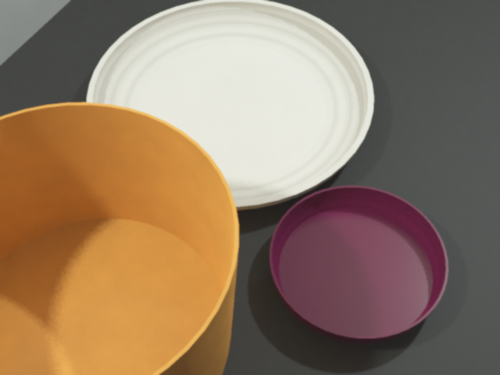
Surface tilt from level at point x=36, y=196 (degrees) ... 86
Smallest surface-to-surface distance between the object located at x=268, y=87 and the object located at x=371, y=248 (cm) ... 0.5
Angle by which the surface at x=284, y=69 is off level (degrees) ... 0
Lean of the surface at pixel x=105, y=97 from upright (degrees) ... 59
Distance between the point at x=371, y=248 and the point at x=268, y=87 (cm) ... 18.6
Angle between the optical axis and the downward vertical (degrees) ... 37
